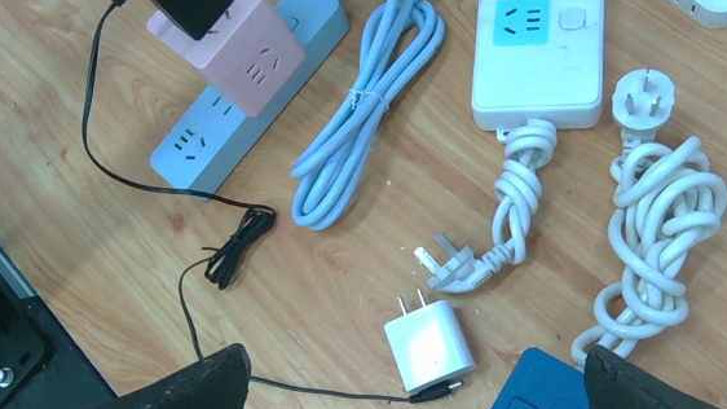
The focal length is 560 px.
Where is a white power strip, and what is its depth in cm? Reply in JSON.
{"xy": [540, 13], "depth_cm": 34.7}
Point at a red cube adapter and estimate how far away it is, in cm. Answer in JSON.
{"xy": [246, 56], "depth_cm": 34.0}
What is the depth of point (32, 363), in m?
0.397
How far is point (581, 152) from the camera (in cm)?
35.3
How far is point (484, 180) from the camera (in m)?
0.363
